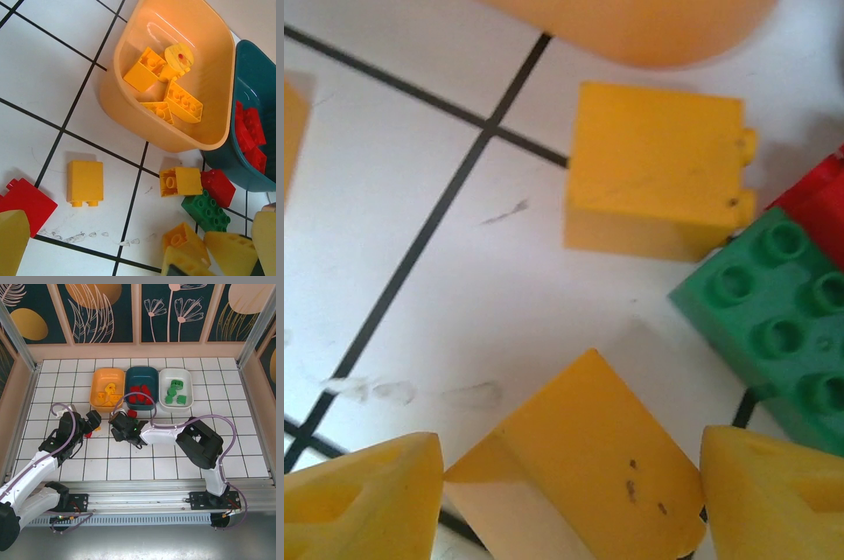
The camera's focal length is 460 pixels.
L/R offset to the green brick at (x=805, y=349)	0.054 m right
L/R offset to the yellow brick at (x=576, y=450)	0.001 m right
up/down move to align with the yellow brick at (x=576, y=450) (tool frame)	0.006 m up
